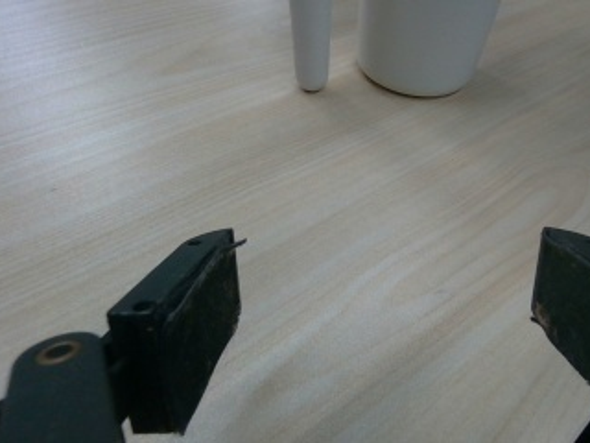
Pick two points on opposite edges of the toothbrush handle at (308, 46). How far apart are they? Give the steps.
Real size: about 1.7 cm
Edges: (294, 46), (329, 46)
Apparent size = 329 - 294 = 35 px
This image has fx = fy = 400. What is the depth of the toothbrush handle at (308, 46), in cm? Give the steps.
Distance = focal length * real size / apparent size = 400 * 1.7 / 35 = 19.4 cm
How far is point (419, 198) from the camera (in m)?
0.170
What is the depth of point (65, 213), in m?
0.146
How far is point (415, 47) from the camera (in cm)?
19.9
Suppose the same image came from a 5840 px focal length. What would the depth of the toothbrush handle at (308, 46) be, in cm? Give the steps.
Distance = focal length * real size / apparent size = 5840 * 1.7 / 35 = 283.7 cm
